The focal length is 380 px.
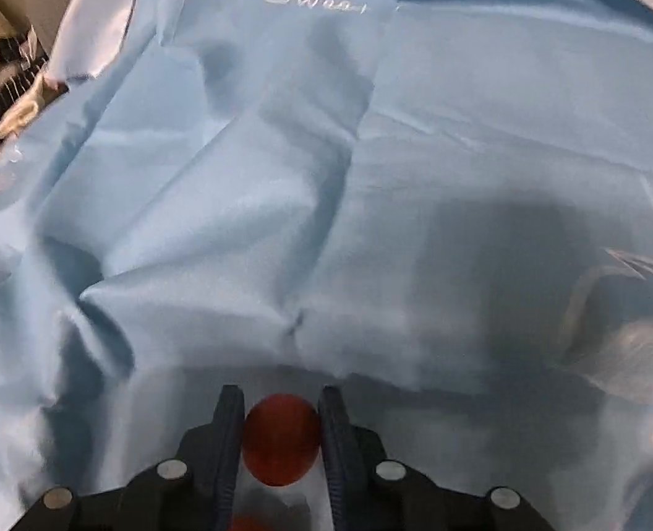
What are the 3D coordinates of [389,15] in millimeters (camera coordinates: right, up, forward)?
(54, 194, 246)

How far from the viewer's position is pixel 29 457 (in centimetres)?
11.4

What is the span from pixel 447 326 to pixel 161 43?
30.0 cm

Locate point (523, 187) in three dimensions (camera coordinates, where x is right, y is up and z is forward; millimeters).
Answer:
(86, 35, 148)

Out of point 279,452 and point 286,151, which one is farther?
point 286,151

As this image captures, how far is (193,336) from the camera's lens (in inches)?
5.54

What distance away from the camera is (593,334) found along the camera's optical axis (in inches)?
3.79

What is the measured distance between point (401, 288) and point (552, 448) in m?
0.08

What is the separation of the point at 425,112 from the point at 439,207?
6.6cm

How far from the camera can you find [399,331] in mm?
114

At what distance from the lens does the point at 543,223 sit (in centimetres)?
13.7

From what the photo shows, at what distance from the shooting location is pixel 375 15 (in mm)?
250

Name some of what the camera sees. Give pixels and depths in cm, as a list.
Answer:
- tomatoes [282, 441]: 10.4 cm

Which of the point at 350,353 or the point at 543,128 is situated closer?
the point at 350,353

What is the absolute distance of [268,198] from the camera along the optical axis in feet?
0.49

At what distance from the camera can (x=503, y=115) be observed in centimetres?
17.4

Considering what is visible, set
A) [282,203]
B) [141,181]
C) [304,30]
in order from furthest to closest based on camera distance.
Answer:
[304,30] > [141,181] > [282,203]

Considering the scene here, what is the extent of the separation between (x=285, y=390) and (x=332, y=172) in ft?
0.30
